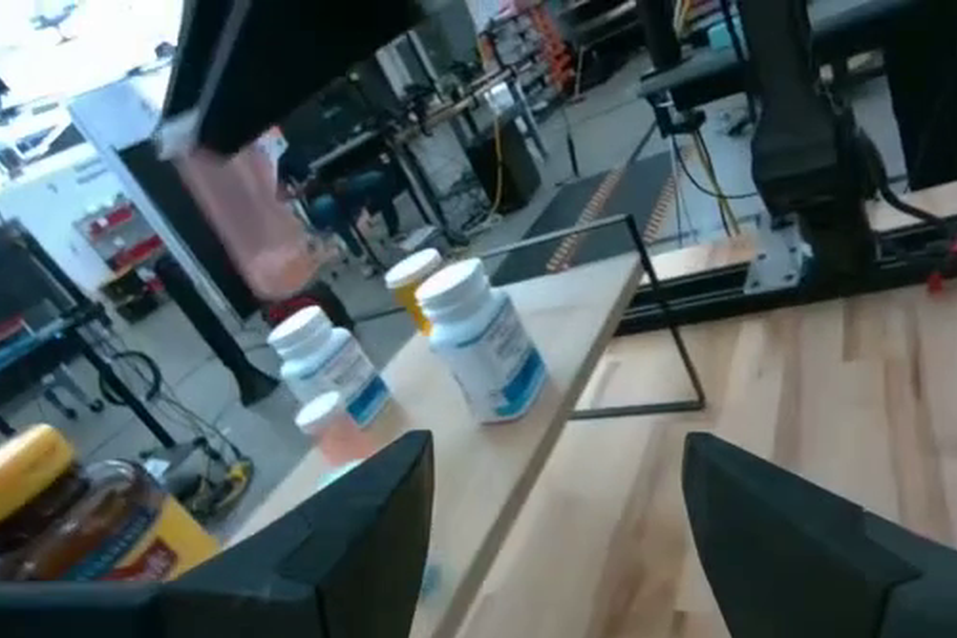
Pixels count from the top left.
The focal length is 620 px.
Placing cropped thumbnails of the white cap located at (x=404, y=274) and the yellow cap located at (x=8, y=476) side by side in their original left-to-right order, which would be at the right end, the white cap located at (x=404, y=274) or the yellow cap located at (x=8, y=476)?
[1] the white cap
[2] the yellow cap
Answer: 1
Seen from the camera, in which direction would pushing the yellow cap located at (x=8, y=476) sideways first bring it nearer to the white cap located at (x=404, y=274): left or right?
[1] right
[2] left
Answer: 1
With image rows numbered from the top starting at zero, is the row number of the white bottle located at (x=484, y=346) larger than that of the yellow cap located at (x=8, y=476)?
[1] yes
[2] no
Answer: 2
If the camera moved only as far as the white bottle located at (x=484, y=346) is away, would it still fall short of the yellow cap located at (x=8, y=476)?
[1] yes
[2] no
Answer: 2
